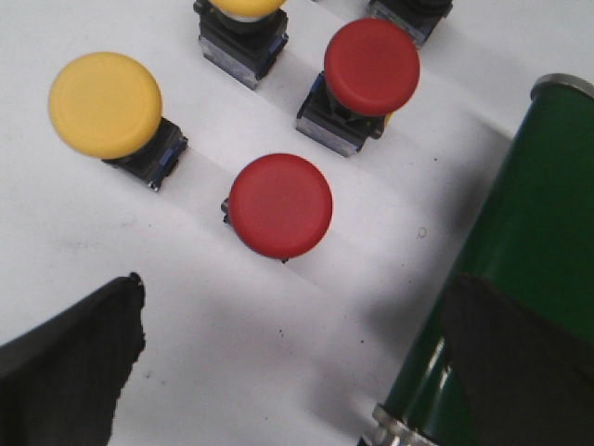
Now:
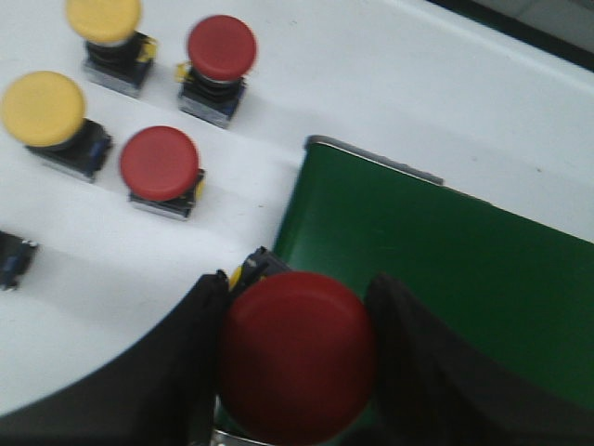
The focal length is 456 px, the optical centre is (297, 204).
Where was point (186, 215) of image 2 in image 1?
[357, 150]
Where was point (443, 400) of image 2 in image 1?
on the gripper
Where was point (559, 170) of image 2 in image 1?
out of view
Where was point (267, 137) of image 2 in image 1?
[455, 77]
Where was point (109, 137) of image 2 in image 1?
[285, 42]
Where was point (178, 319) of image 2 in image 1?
on the gripper
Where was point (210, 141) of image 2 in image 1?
hidden
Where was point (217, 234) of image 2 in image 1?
[380, 182]
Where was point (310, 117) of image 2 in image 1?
[509, 62]
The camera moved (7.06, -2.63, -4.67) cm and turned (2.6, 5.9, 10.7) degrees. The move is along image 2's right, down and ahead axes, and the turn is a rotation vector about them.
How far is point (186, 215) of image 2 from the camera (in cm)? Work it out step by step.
In image 1: (357, 150)
Lens distortion: small
With the camera's turn undone = (357, 150) rotated by (-2.6, -5.9, -10.7) degrees = (301, 165)
Shift in x = 301 - 186 = 115 px
Pixels from centre = 301 - 297 = 4 px
Depth = (focal length · move right - pixels from centre · move ahead) / shift = (456 · 7.06 - 4 · (-4.67)) / 115 = (3219.36 - (-18.68)) / 115 = 3238.04 / 115 = 28.2 cm
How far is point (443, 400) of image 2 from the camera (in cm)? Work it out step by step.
In image 1: it moves with the camera, so can't triangulate
Depth by eye ≈ 6.3 cm
